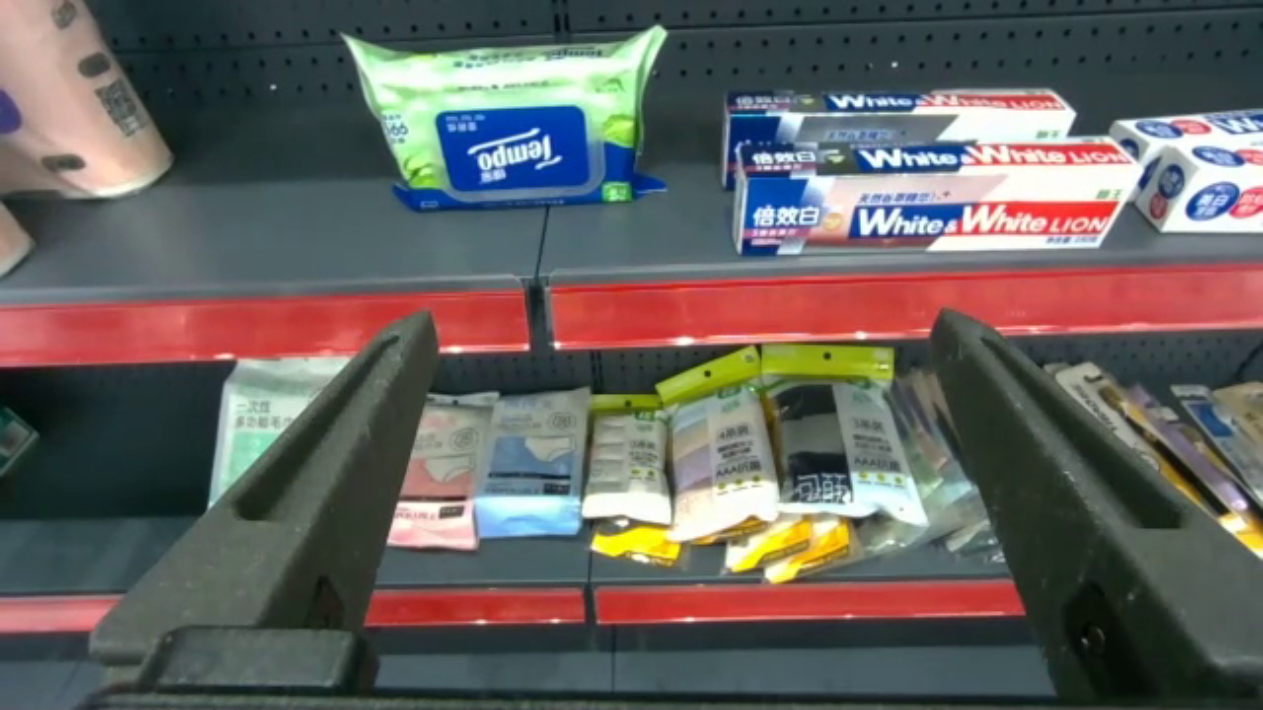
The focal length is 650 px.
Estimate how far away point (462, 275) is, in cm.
39.3
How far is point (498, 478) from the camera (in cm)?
73.5
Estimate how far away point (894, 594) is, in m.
0.665
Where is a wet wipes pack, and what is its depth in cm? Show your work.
Position in the image: (510, 119)
Edge pixels: (382, 123), (640, 115)
Size in pixels = √((640 - 382)² + (123 - 115)²) = 258 px
Real size ≈ 16.3 cm
Depth = focal length · real size / size in pixels = 650 · 16.3 / 258 = 41.1 cm
